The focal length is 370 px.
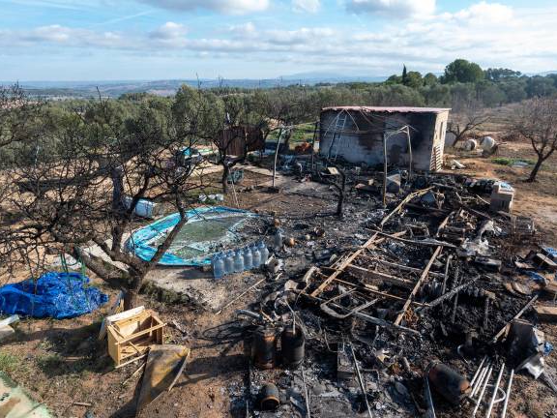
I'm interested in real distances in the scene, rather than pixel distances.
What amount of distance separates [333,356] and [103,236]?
212 inches

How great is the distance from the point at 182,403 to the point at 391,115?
1844 cm

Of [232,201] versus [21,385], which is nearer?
[21,385]

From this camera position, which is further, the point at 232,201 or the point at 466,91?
the point at 466,91

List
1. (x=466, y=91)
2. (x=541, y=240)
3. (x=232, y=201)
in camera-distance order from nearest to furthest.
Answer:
(x=541, y=240) < (x=232, y=201) < (x=466, y=91)

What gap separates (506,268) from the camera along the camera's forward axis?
34.5 ft

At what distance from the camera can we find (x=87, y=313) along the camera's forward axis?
8376mm

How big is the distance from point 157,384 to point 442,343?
553cm

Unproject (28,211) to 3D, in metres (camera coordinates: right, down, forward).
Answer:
(-3.86, 0.04, 5.68)

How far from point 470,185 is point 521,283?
8.04 meters

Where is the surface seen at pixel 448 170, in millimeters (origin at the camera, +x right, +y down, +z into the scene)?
(9930, -2239, 21810)

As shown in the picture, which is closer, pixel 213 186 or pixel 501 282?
pixel 501 282

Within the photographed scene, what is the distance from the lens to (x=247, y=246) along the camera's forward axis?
37.0ft

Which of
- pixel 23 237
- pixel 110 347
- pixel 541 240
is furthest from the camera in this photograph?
pixel 541 240

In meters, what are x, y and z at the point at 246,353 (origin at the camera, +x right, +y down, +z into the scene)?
(-0.64, 2.83, 7.24)

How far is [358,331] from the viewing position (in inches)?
304

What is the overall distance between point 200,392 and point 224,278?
385 centimetres

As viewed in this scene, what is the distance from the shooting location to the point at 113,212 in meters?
7.05

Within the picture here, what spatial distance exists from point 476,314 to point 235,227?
315 inches

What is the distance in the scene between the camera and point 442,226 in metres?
12.7

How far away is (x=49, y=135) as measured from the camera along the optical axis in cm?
1465

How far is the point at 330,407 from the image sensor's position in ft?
19.8

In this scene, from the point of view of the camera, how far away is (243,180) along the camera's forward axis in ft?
64.8
